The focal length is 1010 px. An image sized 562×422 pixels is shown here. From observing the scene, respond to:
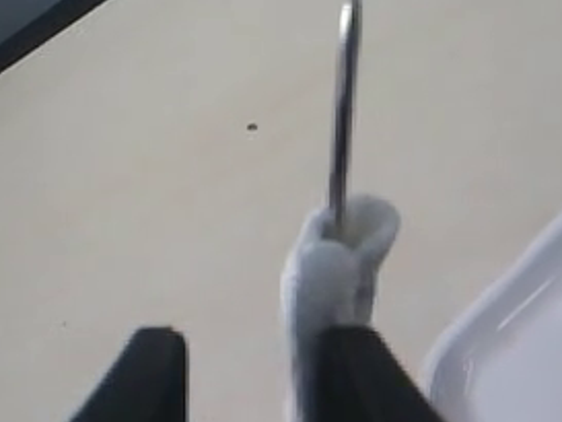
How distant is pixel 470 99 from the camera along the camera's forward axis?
45.7cm

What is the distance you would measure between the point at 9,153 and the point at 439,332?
0.486 m

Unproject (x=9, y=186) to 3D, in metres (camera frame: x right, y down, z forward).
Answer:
(-0.211, -0.019, 0.785)

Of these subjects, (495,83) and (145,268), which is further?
(145,268)

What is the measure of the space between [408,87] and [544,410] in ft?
0.582

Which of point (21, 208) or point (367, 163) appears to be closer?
point (367, 163)

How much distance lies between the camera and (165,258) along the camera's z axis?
59.2 cm

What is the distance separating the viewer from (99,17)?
0.779 m

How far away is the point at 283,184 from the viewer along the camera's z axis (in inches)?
21.06

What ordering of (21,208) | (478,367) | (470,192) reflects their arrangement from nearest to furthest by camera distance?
(478,367) < (470,192) < (21,208)

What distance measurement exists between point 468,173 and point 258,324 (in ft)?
0.445

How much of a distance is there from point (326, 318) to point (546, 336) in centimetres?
28.3

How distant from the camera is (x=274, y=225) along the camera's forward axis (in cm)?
52.8

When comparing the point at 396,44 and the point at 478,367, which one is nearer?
the point at 478,367

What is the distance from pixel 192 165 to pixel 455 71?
0.194 meters

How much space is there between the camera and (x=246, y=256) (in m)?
0.536

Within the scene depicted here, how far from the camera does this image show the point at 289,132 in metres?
0.548

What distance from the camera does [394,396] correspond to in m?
0.100

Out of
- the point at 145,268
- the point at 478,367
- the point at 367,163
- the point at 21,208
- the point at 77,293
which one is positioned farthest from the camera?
the point at 21,208

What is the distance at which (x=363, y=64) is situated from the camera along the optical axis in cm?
52.2

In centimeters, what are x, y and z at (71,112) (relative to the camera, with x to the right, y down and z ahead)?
(-15.7, -7.4, 75.3)

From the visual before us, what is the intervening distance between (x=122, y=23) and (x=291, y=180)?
0.274 m

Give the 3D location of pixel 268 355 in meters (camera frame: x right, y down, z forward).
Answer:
(-0.006, 0.069, 0.496)
